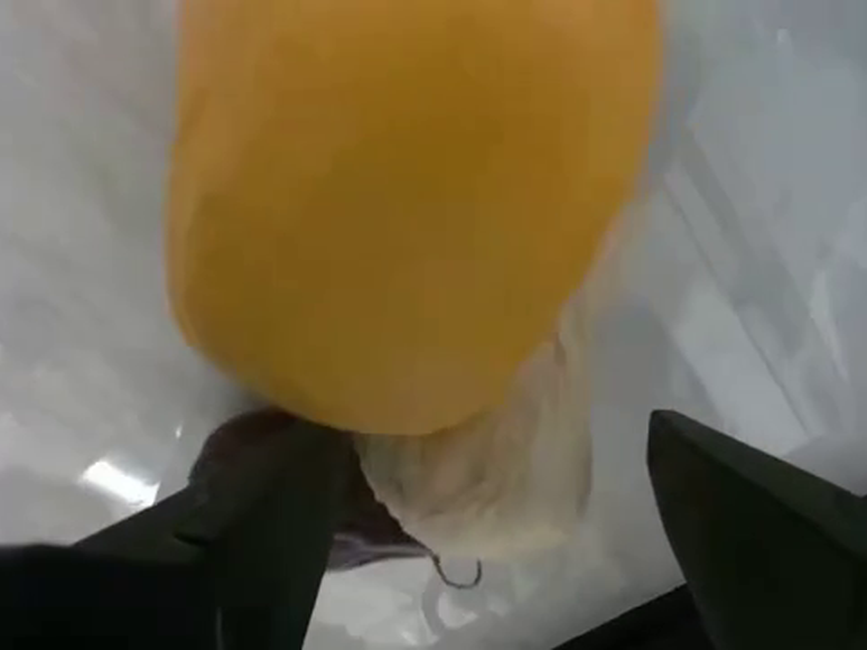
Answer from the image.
[INFO] fingertip centering move for the yellow-orange fruit seen at (412, 201) (centimetres): 1 to the left, 5 up
